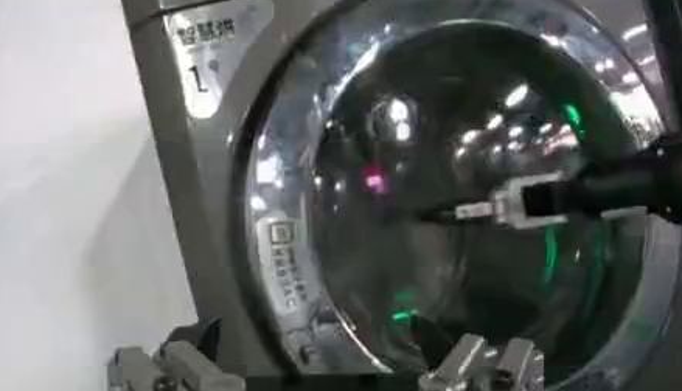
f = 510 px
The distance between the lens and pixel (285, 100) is 580 mm.
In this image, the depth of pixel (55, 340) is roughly 1168 mm.
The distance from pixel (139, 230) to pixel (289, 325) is 822 mm.
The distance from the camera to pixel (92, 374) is 1180 mm.
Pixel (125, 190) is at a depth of 1237 mm.
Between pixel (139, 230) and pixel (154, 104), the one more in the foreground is pixel (154, 104).
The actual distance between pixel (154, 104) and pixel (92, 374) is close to 906 mm.
